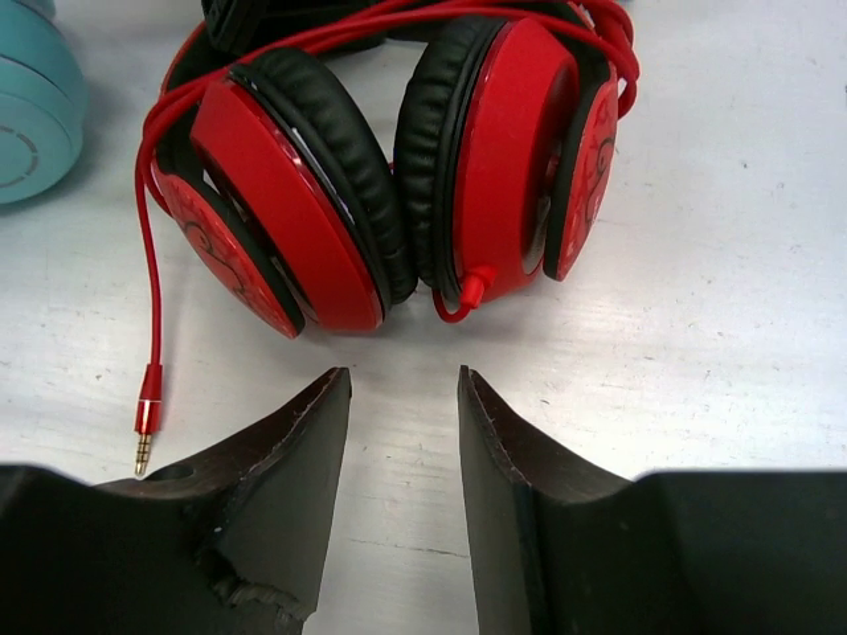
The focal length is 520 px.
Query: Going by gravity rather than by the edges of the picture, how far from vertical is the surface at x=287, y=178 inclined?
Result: 45 degrees.
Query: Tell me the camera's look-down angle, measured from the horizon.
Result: 66 degrees.
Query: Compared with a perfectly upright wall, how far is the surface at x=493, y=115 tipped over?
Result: 59 degrees.
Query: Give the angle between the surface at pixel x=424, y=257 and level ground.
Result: 72 degrees.
